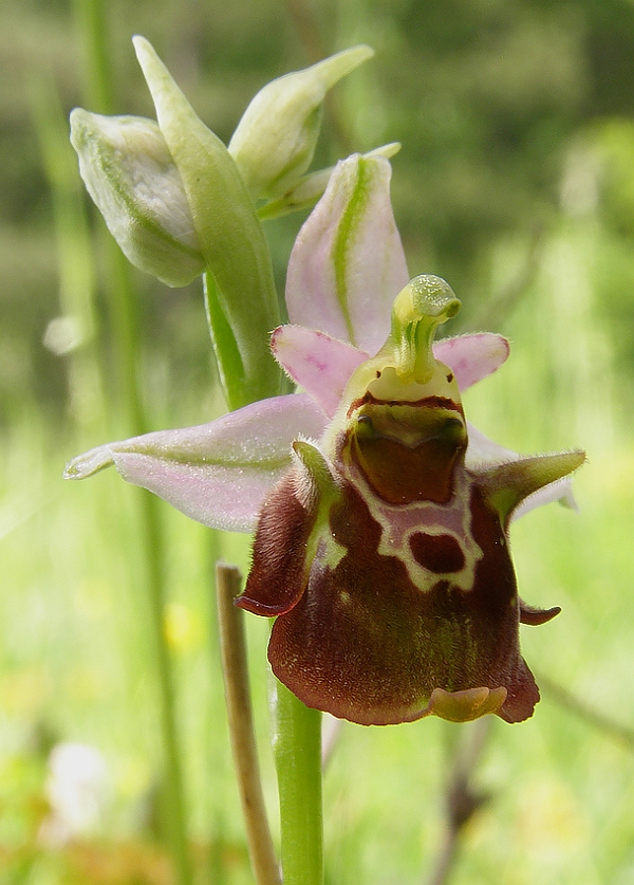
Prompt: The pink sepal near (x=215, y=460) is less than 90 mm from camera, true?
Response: Yes

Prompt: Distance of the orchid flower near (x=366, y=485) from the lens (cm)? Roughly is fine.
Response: 7 cm

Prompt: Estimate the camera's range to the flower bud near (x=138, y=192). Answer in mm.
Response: 68 mm

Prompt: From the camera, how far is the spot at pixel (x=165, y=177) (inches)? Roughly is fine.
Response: 3 in

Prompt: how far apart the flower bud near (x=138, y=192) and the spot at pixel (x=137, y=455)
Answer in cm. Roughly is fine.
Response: 1 cm

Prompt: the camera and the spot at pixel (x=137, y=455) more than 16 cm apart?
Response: No

